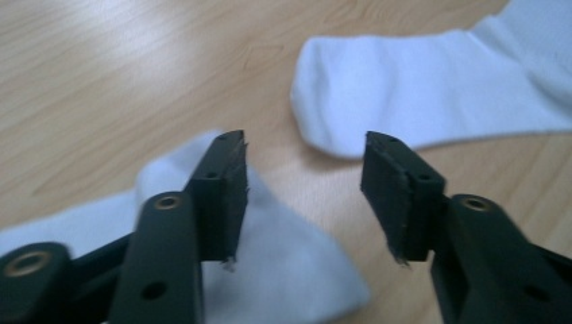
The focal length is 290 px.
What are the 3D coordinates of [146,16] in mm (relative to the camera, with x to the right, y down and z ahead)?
(-96, -100, 200)

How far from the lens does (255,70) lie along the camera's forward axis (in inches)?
7.05

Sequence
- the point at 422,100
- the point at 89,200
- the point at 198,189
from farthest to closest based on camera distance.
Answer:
the point at 422,100 > the point at 89,200 > the point at 198,189

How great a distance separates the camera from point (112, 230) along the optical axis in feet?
0.43

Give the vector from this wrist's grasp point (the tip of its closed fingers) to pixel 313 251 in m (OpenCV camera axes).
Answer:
(0.002, 0.037, 0.015)

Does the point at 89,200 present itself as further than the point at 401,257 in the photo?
Yes

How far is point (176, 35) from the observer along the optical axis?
19.2 centimetres

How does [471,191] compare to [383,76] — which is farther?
[383,76]

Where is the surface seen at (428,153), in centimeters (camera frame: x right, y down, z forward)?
(7.5, -0.5, 15.5)

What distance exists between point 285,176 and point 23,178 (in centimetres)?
12.9

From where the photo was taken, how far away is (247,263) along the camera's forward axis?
4.23 inches

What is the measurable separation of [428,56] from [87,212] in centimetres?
21.3

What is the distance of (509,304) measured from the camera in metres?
0.05

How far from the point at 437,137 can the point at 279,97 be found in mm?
90

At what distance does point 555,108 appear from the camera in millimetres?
171

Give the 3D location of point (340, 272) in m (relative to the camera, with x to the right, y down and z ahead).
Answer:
(0.023, 0.046, 0.123)

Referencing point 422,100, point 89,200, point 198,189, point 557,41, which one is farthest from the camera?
point 557,41

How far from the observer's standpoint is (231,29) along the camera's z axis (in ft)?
0.64

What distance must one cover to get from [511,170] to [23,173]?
9.77 inches

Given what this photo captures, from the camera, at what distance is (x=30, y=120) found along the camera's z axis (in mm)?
159

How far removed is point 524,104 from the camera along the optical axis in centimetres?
17.2

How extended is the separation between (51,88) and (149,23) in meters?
0.07

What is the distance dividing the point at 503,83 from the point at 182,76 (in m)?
0.20

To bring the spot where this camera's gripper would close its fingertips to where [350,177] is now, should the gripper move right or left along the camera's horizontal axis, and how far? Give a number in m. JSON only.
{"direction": "right", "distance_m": 0.022}

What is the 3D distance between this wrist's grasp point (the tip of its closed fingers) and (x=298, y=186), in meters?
0.03

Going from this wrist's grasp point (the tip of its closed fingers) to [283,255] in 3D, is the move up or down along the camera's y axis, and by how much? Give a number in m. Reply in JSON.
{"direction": "down", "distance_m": 0.038}

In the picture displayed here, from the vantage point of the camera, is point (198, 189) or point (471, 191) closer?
point (198, 189)
